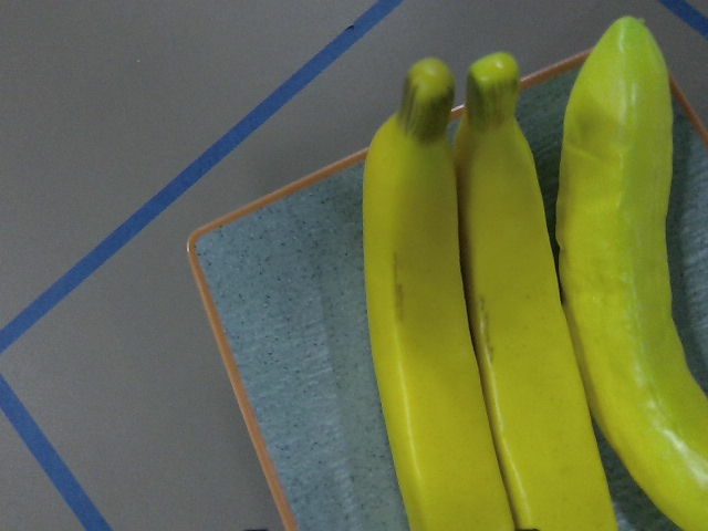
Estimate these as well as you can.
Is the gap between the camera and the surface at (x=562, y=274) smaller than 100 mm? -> No
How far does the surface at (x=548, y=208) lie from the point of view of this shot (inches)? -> 8.3 in, roughly.
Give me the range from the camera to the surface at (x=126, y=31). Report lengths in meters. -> About 0.300 m from the camera.
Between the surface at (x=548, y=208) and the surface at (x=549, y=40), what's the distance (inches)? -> I'd say 4.9 in.
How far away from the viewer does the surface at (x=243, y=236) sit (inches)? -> 8.2 in, roughly.
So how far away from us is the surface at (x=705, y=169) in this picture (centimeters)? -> About 20.5 cm from the camera.
